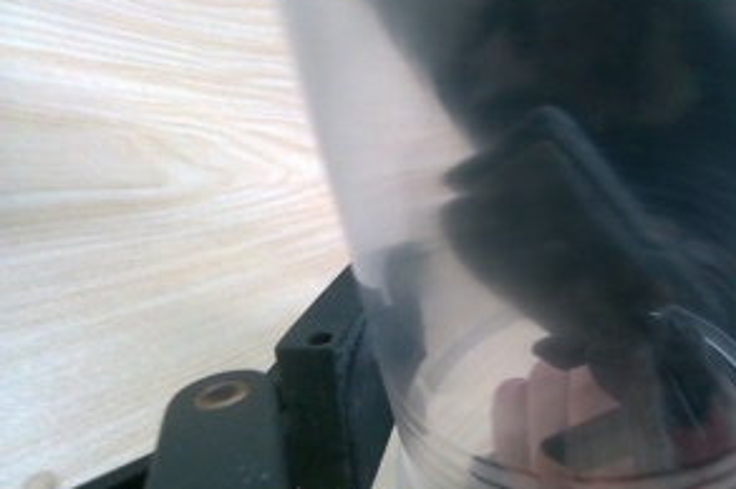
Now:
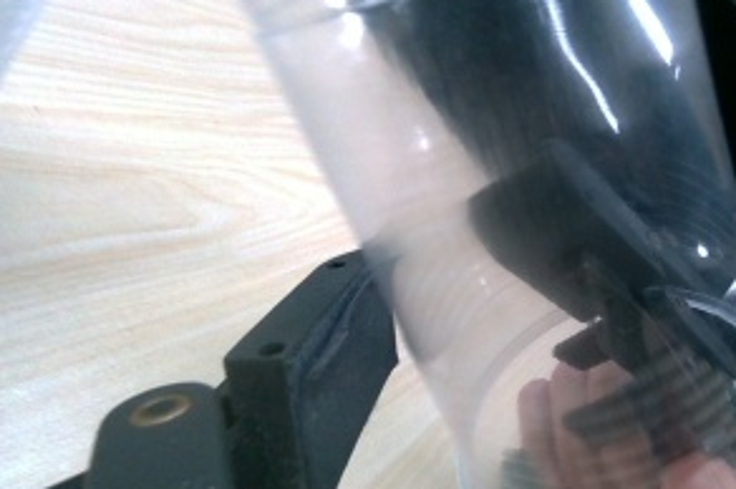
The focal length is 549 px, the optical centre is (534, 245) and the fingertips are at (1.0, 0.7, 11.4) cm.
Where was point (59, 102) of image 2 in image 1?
[16, 41]
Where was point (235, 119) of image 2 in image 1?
[213, 76]
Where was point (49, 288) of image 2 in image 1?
out of view
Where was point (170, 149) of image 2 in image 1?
[138, 103]
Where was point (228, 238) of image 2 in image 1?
[198, 202]
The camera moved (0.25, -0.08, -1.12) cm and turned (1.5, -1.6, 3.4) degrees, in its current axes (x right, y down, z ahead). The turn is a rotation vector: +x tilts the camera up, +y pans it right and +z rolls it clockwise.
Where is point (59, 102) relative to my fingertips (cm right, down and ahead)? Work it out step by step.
Match in image 1: (16, 41)
Lens distortion: small, but there's too little parallax to triangulate reliably
Depth: about 20.7 cm
Right of the camera: about -18.1 cm
Down from the camera: about -5.5 cm
From the fingertips = (right, down, depth) - fingertips = (-18.1, -5.5, 20.7) - (1.0, 0.7, 11.4) = (-19.1, -6.2, 9.3) cm
If I closed now, would that point be between the fingertips? no
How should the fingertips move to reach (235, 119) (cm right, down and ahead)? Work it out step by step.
Match in image 1: (213, 76)
Lens distortion: small
With the camera's turn undone = (213, 76) rotated by (-1.5, 1.6, -3.4) degrees = (227, 113)
Parallax in x = 227 - 235 = -8 px, too small to triangulate
Depth: about 28.5 cm
Right of the camera: about -15.7 cm
Down from the camera: about -6.6 cm
From the fingertips = (right, down, depth) - fingertips = (-15.7, -6.6, 28.5) - (1.0, 0.7, 11.4) = (-16.7, -7.3, 17.1) cm
If I closed now, would that point be between the fingertips? no
